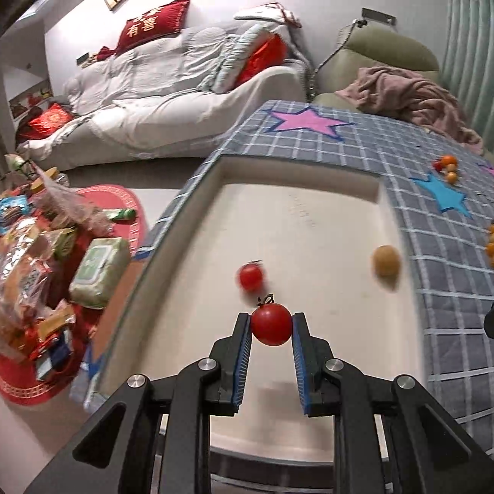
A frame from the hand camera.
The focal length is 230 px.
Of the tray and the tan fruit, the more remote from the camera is the tray.
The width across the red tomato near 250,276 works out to 0.018 m.
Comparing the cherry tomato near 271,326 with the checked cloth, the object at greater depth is the checked cloth.
